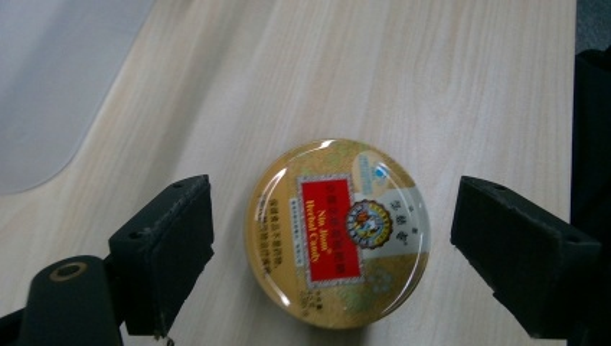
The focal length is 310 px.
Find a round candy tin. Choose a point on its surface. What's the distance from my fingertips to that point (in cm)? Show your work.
Where the fingertips would meet: at (332, 194), depth ≈ 11.4 cm
Round candy tin: at (337, 241), depth ≈ 11.6 cm
Ahead = object depth - fingertip depth = 11.6 - 11.4 = 0.2 cm
Right of the fingertips ≈ 0.2 cm
Down from the fingertips ≈ 1.8 cm
Distance = sqrt(ahead^2 + right^2 + down^2) = sqrt(0.2^2 + 0.2^2 + 1.8^2) = 1.8 cm
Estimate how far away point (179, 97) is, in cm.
15.4
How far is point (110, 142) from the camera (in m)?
0.146
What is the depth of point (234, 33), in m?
0.166
